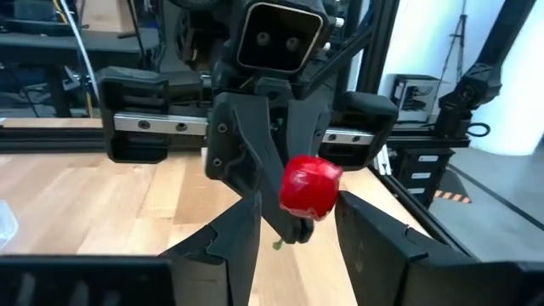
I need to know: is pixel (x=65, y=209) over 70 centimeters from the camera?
No.

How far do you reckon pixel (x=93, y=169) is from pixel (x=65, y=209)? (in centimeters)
Around 10.1 centimeters.

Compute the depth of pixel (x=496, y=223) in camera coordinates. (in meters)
Around 1.688 meters.

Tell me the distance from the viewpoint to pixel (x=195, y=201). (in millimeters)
Around 384 millimeters.

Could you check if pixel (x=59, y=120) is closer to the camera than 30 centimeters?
No.

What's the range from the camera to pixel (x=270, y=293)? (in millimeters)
Around 266 millimeters.

